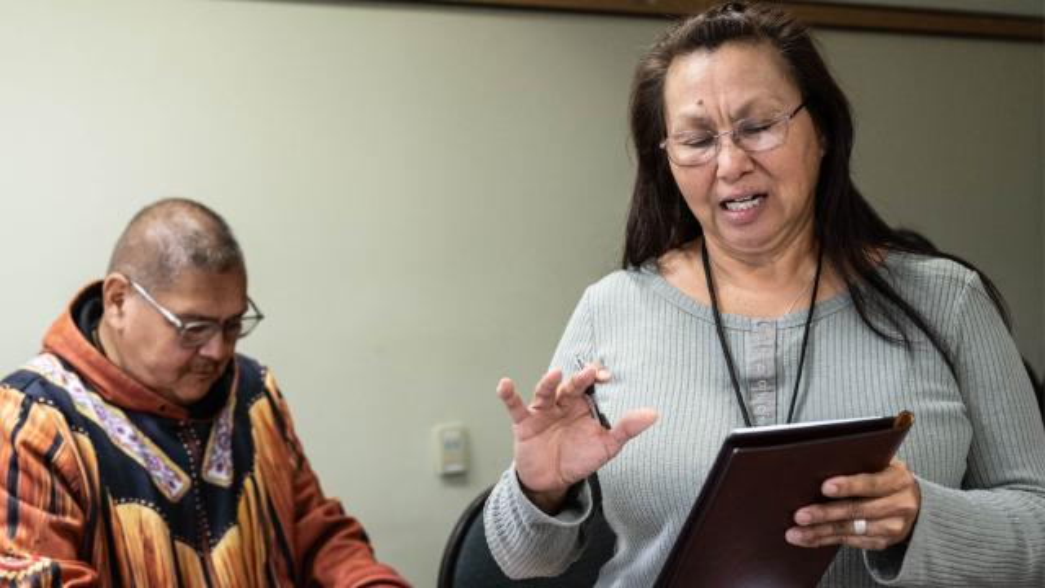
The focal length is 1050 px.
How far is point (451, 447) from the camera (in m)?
2.482
